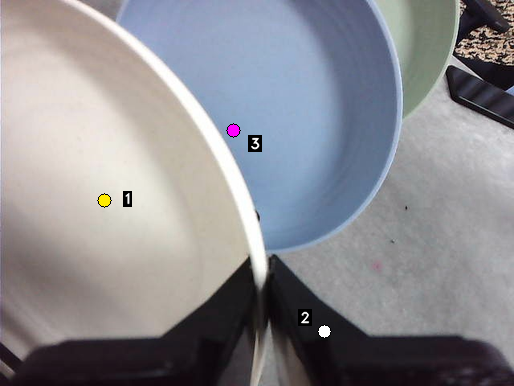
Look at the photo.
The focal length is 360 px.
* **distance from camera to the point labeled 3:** 248 mm
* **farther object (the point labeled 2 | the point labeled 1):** The point labeled 1
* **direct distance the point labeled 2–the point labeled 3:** 187 mm
